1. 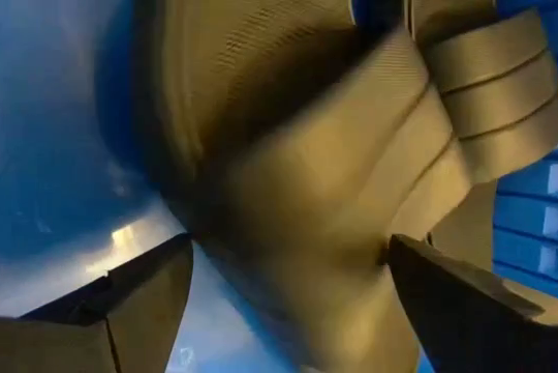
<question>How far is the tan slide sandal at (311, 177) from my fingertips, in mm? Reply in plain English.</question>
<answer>roughly 27mm</answer>
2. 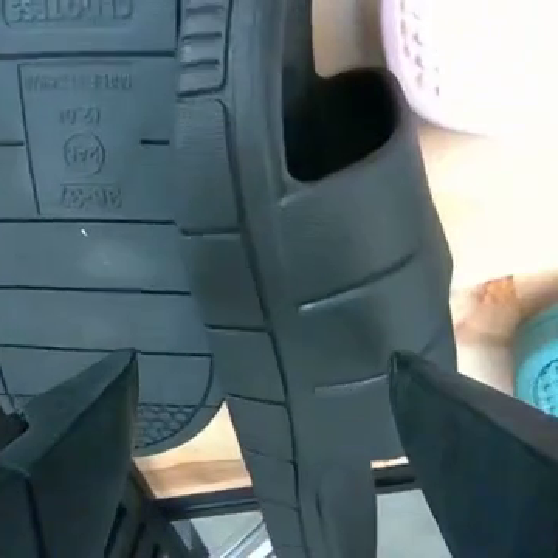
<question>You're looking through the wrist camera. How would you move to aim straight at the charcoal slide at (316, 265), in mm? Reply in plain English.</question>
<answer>11mm right and 21mm up in the gripper's frame.</answer>
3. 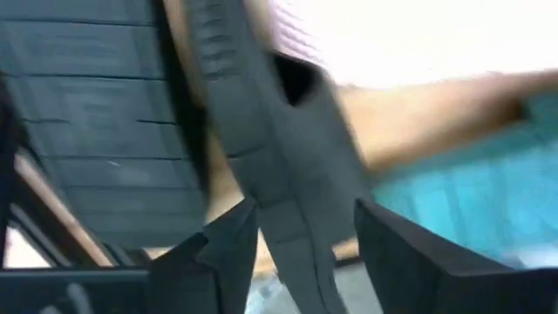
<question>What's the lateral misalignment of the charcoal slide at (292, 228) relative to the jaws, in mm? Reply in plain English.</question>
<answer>Approximately 5mm left.</answer>
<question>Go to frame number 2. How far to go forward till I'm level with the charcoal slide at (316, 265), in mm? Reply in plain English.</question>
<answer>Approx. 9mm.</answer>
